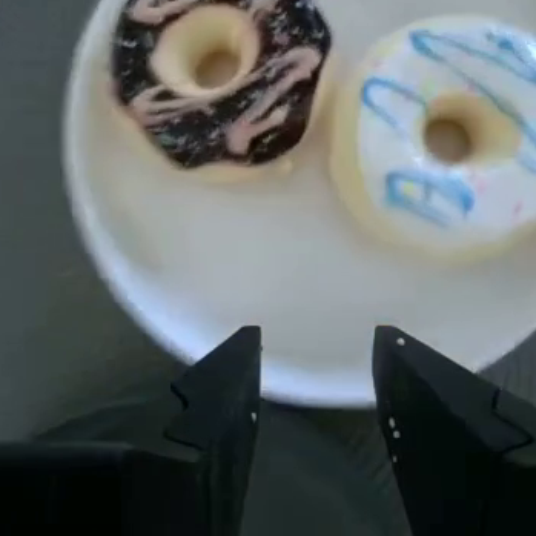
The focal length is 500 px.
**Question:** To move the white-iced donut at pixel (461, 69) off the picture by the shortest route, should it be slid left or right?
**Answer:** right

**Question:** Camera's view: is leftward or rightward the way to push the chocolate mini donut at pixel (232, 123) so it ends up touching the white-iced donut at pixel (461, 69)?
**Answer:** rightward

